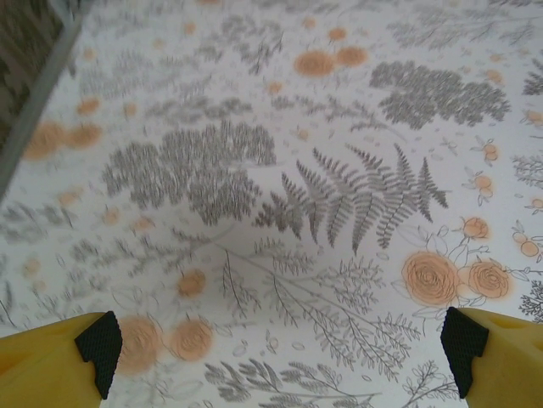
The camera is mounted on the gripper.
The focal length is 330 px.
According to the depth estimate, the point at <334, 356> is 21.8 centimetres from the camera.
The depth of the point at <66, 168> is 30.1 centimetres.
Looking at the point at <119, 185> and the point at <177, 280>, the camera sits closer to the point at <177, 280>.
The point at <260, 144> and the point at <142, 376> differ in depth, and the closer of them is the point at <142, 376>.
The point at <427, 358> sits 21.5 centimetres from the camera.
